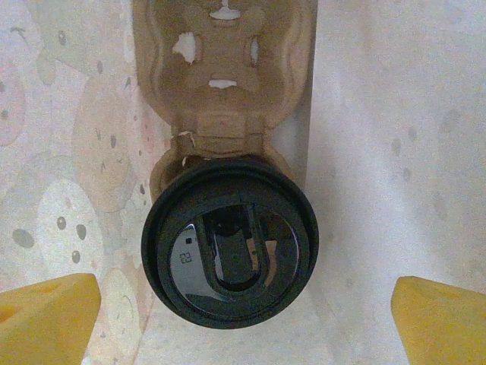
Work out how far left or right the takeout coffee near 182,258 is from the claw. Maybe 2.8 cm to the left.
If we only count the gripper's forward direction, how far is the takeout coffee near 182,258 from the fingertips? About 3.3 cm.
